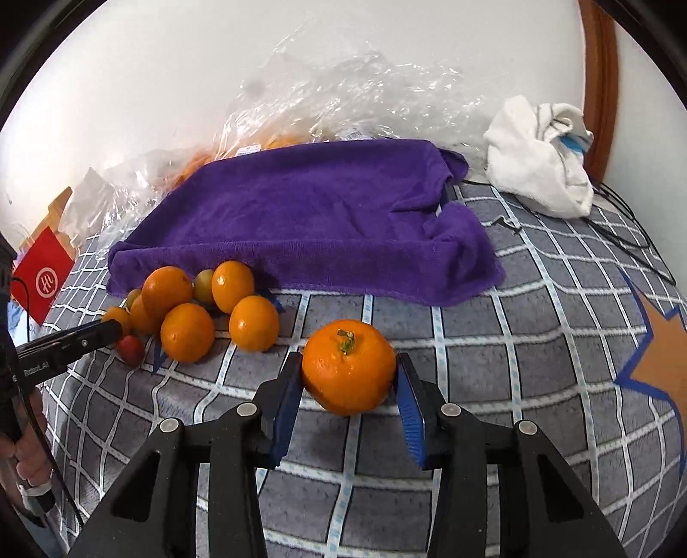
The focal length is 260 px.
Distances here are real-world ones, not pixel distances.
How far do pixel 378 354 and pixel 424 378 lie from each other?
0.045 metres

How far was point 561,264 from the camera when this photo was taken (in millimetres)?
163

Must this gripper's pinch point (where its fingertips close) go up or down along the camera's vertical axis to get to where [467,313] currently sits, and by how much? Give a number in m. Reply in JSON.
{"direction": "up", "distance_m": 0.024}

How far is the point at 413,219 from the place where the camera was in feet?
0.684

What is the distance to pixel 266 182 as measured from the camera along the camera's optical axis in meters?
0.314

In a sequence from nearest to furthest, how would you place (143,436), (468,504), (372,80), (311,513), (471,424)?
1. (468,504)
2. (471,424)
3. (311,513)
4. (143,436)
5. (372,80)

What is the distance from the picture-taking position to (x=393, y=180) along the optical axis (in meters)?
0.267

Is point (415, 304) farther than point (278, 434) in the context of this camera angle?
Yes

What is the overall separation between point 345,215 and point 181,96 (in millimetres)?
497

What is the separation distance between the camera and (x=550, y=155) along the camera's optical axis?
171mm

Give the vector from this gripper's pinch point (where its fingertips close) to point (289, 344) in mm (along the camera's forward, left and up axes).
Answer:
(27, 37, 5)

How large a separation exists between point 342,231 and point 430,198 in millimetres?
80

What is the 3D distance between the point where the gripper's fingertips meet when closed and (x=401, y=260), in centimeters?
6.6

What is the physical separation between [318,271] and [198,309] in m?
0.085

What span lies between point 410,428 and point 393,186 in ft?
0.790

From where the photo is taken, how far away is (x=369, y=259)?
0.156 m

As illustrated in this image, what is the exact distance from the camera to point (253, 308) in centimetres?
14.5

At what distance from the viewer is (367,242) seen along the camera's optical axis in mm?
153

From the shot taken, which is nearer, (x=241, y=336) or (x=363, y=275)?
(x=241, y=336)

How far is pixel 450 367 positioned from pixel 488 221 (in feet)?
0.479

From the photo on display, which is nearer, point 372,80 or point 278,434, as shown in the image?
point 278,434

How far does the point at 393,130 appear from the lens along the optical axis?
12.14 inches

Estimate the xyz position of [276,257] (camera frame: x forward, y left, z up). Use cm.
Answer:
(16.8, 4.7, 2.3)

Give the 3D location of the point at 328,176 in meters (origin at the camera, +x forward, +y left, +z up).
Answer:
(0.294, 0.023, 0.139)

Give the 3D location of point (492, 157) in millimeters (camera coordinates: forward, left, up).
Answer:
(238, -162, 152)

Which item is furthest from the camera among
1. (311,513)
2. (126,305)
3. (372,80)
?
(372,80)

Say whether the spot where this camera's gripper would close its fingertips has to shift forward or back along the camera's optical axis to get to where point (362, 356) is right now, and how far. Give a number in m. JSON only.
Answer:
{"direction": "back", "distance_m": 0.032}
